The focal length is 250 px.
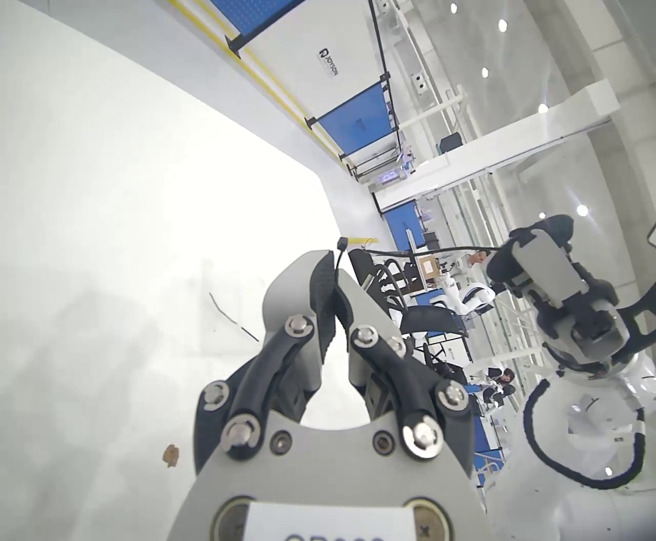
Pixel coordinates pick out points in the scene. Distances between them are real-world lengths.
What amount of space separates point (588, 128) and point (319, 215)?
434.3 centimetres

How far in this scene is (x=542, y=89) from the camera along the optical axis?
10.924ft

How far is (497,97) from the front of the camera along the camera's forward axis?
153.03 inches

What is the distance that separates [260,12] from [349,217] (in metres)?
2.292

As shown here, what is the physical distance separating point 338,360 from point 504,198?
5468 mm

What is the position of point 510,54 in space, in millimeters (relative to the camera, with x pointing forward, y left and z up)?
(3510, -2779, 3415)

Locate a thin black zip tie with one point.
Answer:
(339,256)

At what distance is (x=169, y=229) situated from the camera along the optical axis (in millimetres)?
214

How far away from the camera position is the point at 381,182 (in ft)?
15.961

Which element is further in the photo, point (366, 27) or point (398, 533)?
point (366, 27)

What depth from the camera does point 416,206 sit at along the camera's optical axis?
16.123 feet

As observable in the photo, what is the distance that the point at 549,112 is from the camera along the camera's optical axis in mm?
3154

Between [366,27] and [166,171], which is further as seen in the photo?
[366,27]

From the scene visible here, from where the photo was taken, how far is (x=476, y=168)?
12.798 ft

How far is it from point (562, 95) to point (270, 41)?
399.1 cm

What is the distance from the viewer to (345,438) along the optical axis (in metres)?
0.056

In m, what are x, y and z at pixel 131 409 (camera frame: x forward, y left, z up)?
(0.147, 0.128, -0.088)

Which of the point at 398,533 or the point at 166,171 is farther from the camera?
the point at 166,171
